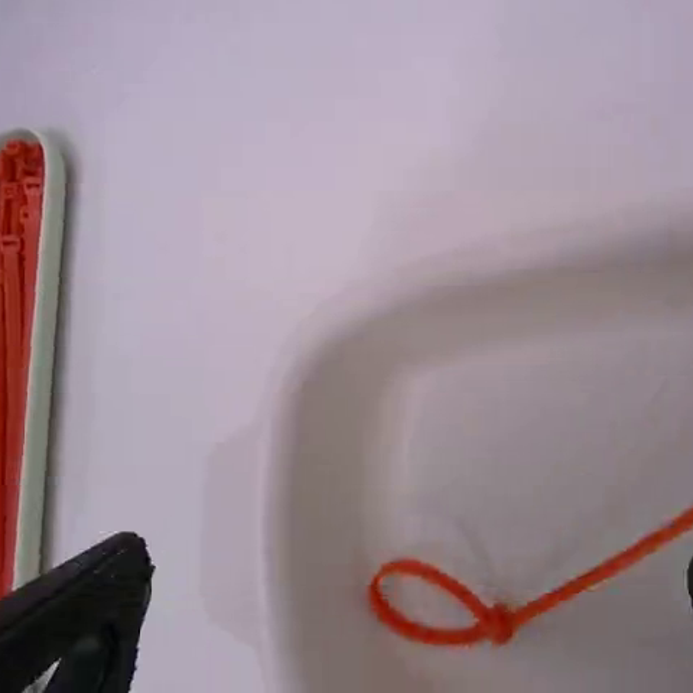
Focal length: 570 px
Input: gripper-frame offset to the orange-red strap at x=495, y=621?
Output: Right by 22 millimetres, down by 75 millimetres, forward by 48 millimetres
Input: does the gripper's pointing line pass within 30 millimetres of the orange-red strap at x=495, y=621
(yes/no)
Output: No
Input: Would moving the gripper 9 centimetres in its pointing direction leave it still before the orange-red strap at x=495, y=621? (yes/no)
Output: No
